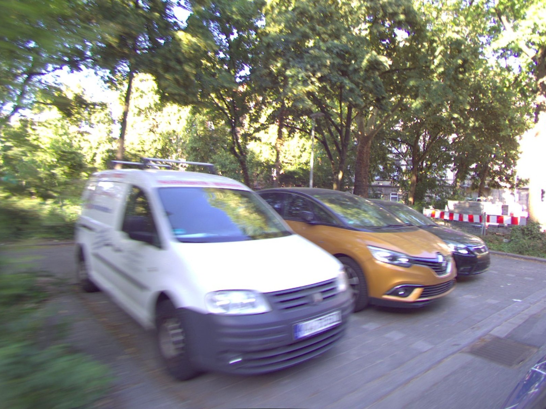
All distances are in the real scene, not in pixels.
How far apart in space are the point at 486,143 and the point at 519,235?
613 inches

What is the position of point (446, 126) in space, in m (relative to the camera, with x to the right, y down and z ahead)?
(10.64, -4.58, 20.82)

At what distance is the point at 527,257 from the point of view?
29.7ft

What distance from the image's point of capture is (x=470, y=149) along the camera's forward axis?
82.4ft

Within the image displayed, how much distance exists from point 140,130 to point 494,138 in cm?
3708

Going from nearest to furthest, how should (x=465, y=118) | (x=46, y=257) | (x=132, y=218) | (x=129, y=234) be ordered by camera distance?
(x=129, y=234), (x=132, y=218), (x=46, y=257), (x=465, y=118)

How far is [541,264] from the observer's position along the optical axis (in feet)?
27.2

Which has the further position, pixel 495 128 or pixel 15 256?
pixel 495 128

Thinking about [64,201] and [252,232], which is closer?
[64,201]

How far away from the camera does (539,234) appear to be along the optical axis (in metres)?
9.62

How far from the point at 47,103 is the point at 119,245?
2101mm

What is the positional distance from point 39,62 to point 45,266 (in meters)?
5.30

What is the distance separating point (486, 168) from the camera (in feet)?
93.5

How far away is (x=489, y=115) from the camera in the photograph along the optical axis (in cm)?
2014

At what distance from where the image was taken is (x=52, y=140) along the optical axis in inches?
1256

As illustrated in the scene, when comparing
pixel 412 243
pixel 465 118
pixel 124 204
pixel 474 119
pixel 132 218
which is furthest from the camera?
pixel 465 118

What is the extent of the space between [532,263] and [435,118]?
10.8 metres

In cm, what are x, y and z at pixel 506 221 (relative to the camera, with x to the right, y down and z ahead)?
(772, 52, 1128)

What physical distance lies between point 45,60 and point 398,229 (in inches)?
169

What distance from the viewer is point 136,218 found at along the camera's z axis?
3.16 m

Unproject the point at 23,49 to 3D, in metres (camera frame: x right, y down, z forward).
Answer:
(-1.39, -0.83, 1.86)

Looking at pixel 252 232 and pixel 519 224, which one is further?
pixel 519 224

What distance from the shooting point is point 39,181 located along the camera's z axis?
10653 mm
